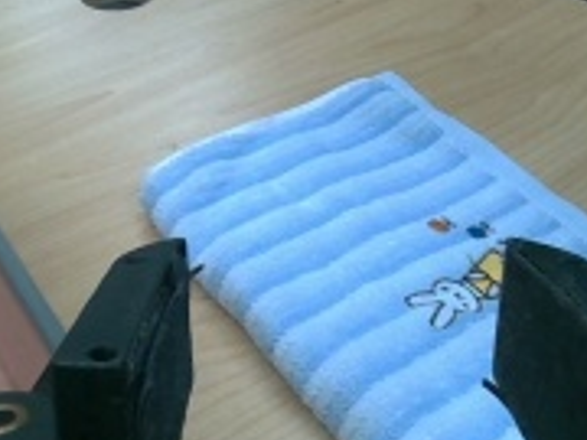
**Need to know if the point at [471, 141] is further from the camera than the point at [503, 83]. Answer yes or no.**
no

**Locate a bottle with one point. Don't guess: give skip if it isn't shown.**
skip

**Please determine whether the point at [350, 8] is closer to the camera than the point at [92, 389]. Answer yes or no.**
no

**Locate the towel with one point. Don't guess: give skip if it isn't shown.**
[347, 171]

